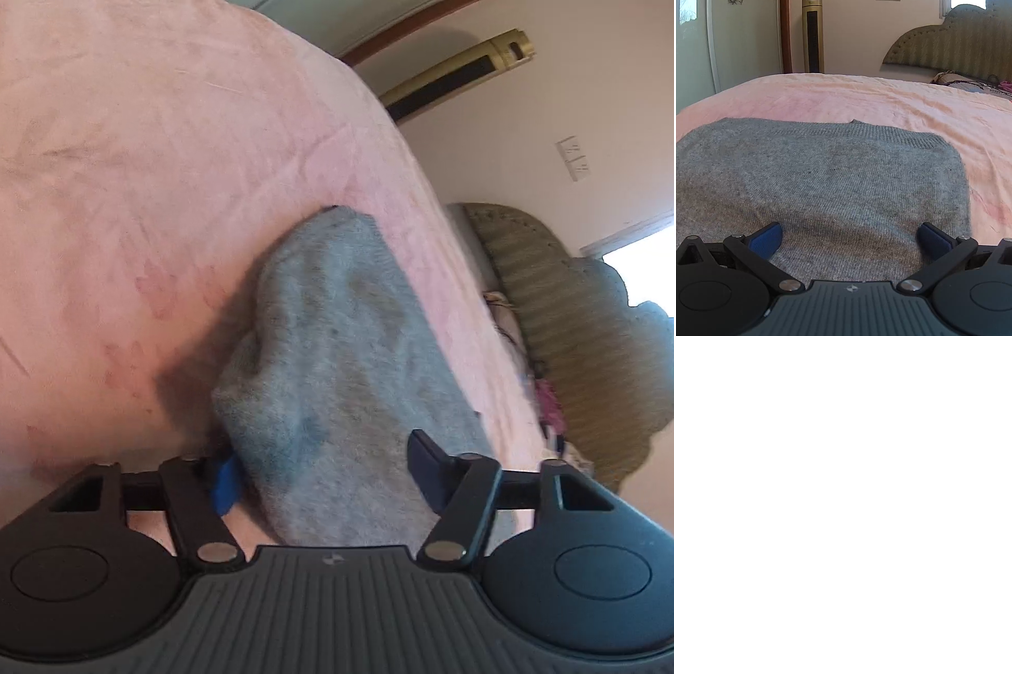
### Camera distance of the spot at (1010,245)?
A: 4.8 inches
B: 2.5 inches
B: 2.5 inches

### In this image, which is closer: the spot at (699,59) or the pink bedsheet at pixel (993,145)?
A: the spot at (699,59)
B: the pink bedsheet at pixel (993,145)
B: the pink bedsheet at pixel (993,145)

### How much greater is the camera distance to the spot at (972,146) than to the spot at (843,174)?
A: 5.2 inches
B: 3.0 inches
B: 3.0 inches

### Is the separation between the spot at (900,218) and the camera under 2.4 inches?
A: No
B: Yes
A: No

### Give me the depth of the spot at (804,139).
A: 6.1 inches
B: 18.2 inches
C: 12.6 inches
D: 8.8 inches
D: 8.8 inches

